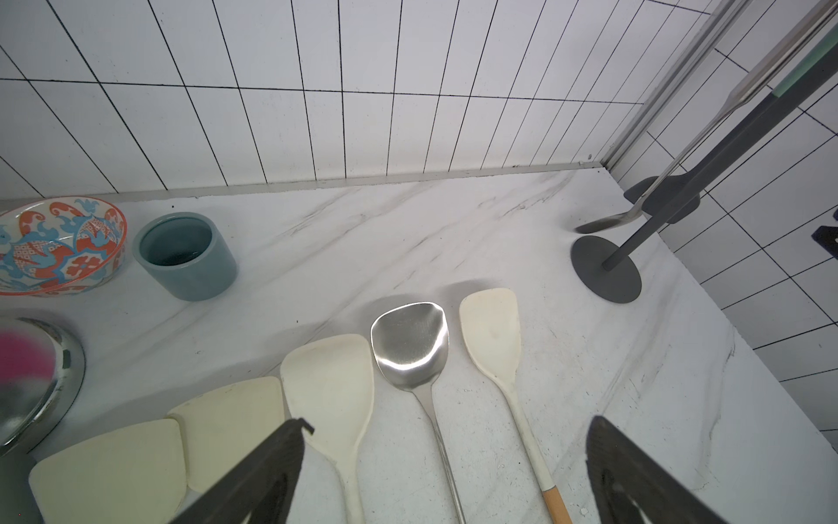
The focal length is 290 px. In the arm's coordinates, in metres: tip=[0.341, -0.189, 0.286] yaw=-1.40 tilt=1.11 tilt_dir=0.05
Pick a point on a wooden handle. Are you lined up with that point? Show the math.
Wooden handle: at (554, 501)
Where the gripper would land if lowered vertically: (372, 472)
Gap right in the picture: about 0.199 m
Gap up in the picture: about -0.023 m
Picture right, in the arm's axes = (cos(yaw), sin(yaw)) = (cos(-1.40), sin(-1.40)) = (0.170, -0.985)
Picture up, in the arm's axes = (-sin(yaw), cos(yaw)) = (0.985, 0.170)
Move = gap right * picture right + gap up * picture up = 0.199 * (0.170, -0.985) + (-0.023) * (0.985, 0.170) = (0.011, -0.200) m
Goal = tip + move = (0.341, -0.189) + (0.011, -0.200) = (0.352, -0.389) m
Distance to move = sqrt(0.011^2 + (-0.200)^2) = 0.200 m
Lined up (within 0.02 m)? 0.200 >= 0.02, so no
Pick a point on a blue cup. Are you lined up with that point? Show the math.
Blue cup: at (181, 249)
Where the gripper would land if lowered vertically: (372, 472)
Gap right in the picture: about -0.254 m
Gap up in the picture: about 0.204 m
Picture right, in the arm's axes = (cos(yaw), sin(yaw)) = (cos(-1.40), sin(-1.40)) = (0.170, -0.985)
Picture up, in the arm's axes = (-sin(yaw), cos(yaw)) = (0.985, 0.170)
Move = gap right * picture right + gap up * picture up = -0.254 * (0.170, -0.985) + 0.204 * (0.985, 0.170) = (0.158, 0.285) m
Goal = tip + move = (0.341, -0.189) + (0.158, 0.285) = (0.499, 0.096) m
Distance to move = sqrt(0.158^2 + 0.285^2) = 0.326 m
Lined up (within 0.02 m)? 0.326 >= 0.02, so no
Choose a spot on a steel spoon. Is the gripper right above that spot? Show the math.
Steel spoon: at (408, 333)
Where the gripper would land if lowered vertically: (372, 472)
Gap right in the picture: about 0.027 m
Gap up in the picture: about 0.132 m
Picture right, in the arm's axes = (cos(yaw), sin(yaw)) = (cos(-1.40), sin(-1.40)) = (0.170, -0.985)
Picture up, in the arm's axes = (-sin(yaw), cos(yaw)) = (0.985, 0.170)
Move = gap right * picture right + gap up * picture up = 0.027 * (0.170, -0.985) + 0.132 * (0.985, 0.170) = (0.135, -0.004) m
Goal = tip + move = (0.341, -0.189) + (0.135, -0.004) = (0.476, -0.193) m
Distance to move = sqrt(0.135^2 + (-0.004)^2) = 0.135 m
Lined up (within 0.02 m)? 0.135 >= 0.02, so no
